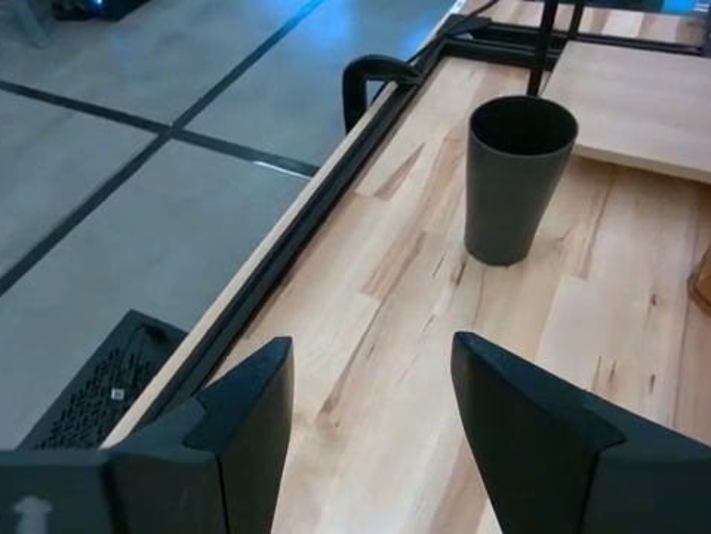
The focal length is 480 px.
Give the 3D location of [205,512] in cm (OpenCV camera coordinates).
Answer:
(-1.7, 2.8, 5.2)

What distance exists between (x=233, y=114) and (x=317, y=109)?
1.281 feet

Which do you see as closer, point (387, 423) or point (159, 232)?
point (387, 423)

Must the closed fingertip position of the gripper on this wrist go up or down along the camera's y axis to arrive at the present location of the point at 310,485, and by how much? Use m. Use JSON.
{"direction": "down", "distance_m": 0.133}

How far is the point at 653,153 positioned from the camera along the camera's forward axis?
460mm

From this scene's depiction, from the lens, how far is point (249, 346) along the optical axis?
408 mm

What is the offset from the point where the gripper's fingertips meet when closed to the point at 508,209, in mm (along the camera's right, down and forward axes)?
(116, -65, 275)

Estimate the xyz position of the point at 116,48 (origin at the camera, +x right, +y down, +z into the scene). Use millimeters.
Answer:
(-1395, -1274, 2706)

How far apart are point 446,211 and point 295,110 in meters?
1.799

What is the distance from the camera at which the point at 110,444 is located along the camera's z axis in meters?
0.355

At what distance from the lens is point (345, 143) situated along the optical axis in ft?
1.847

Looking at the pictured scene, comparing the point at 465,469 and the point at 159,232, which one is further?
the point at 159,232

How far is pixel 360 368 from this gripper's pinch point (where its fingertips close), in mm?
287

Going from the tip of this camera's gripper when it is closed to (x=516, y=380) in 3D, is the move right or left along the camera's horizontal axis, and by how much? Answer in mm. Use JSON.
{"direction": "right", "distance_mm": 23}

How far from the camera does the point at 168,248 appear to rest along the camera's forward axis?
1.663 meters

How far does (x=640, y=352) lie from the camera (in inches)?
15.13

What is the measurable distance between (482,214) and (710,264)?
0.580 feet

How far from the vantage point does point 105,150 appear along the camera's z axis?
2078 mm

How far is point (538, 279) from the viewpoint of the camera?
1.425 ft

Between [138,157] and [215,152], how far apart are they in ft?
1.140

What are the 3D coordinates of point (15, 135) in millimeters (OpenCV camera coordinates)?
(-1657, -640, 2225)

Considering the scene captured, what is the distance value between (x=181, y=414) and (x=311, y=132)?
2.049 metres

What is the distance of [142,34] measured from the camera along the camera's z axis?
2.774 metres

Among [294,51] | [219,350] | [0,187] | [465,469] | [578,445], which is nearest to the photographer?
[578,445]

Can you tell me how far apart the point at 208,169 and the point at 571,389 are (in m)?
1.998

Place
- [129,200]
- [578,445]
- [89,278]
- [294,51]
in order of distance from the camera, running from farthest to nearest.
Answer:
[294,51] → [129,200] → [89,278] → [578,445]
